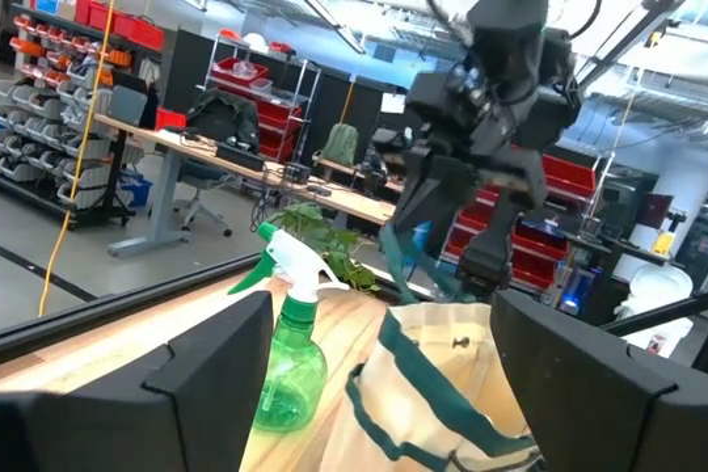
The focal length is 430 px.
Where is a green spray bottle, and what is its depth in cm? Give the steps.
Location: (295, 379)
Opposite edges: (256, 426), (301, 242)
Size in the image = sqrt((301 - 256)^2 + (426 - 242)^2) = 189 px
True size ≈ 16.5 cm
Depth = focal length * true size / size in the image = 430 * 16.5 / 189 = 37.5 cm
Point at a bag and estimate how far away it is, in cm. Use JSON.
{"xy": [341, 144], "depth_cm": 393.9}
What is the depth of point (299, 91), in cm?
423.7
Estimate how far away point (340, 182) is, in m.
3.626
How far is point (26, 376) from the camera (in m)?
0.341
